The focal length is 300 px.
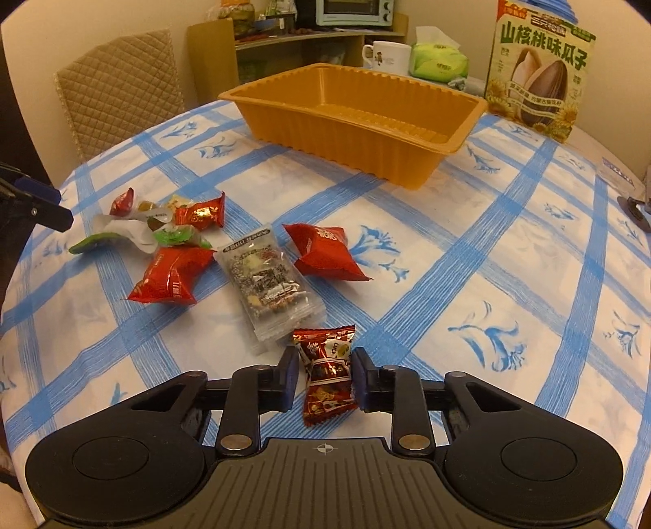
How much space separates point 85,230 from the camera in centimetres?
25.3

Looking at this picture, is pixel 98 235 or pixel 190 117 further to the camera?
pixel 190 117

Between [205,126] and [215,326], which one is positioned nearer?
[215,326]

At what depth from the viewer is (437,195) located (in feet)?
0.90

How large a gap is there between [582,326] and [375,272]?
18.5cm

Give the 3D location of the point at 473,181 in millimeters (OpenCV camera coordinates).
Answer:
(164, -110, 294)

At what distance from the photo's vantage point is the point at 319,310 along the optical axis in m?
0.18

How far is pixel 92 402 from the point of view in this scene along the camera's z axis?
0.15 meters

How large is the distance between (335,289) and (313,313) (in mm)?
35

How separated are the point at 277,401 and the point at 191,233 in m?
0.15

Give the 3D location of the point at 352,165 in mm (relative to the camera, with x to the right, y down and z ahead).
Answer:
(29, -119, 295)

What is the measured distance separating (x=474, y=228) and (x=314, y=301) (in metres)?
0.17

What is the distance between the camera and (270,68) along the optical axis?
1185 millimetres

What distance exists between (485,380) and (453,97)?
0.35 metres

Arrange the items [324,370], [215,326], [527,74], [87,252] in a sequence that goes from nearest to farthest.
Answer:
[324,370] < [215,326] < [87,252] < [527,74]

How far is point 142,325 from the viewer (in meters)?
0.19

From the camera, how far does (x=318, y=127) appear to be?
27.1 centimetres

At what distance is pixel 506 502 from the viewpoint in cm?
3.5

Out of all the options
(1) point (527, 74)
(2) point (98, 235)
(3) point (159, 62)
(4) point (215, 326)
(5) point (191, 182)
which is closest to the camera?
(4) point (215, 326)

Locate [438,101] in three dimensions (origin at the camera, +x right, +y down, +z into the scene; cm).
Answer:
(15.3, -24.2, 33.7)

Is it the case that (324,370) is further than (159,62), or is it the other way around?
(159,62)

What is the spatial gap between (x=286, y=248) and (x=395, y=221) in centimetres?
9.4

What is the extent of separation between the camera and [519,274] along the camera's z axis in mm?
214
